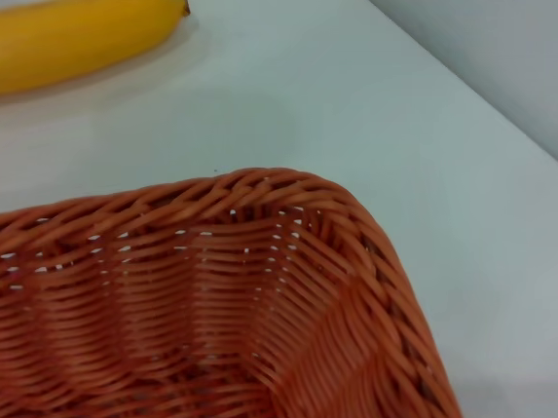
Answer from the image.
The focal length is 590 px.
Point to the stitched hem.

I don't see any stitched hem in this image.

Find the banana and give the pixel.

(63, 37)

